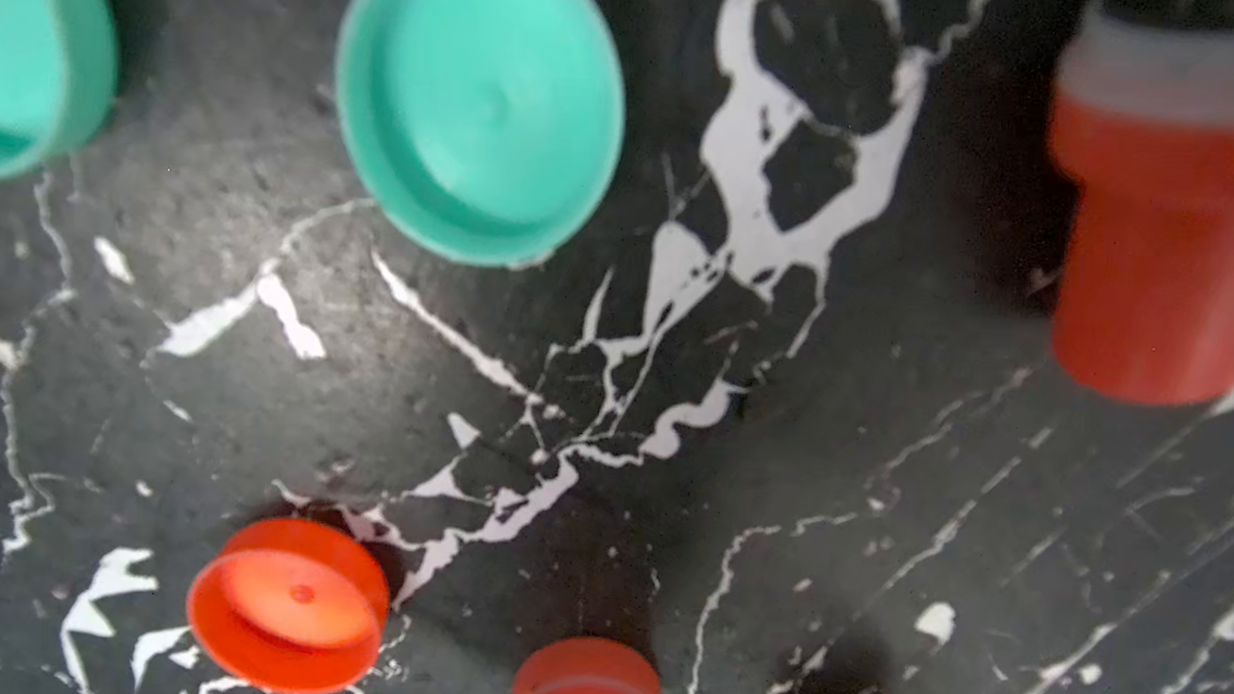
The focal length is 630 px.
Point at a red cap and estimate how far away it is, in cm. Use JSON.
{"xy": [288, 605], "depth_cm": 8.6}
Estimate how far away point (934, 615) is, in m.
0.092
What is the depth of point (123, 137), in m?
0.060
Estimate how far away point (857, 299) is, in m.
0.069
